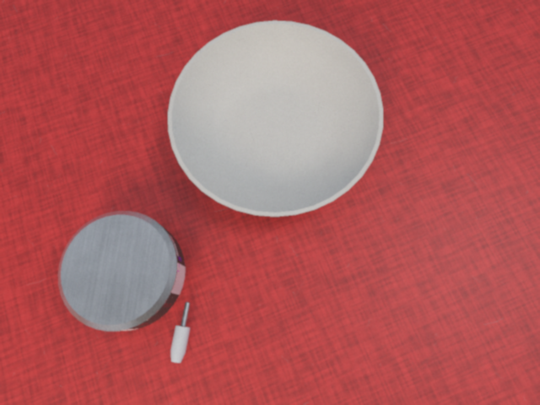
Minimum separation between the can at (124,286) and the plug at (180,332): 7 millimeters
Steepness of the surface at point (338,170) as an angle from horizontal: 42 deg
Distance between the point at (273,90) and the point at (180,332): 211 millimeters
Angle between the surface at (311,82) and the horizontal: 31 deg
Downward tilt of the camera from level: 74 deg
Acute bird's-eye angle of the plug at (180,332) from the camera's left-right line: 81 deg
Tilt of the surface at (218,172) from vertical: 51 deg
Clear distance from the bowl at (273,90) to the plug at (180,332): 79 millimeters
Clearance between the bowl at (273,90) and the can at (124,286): 39 millimeters
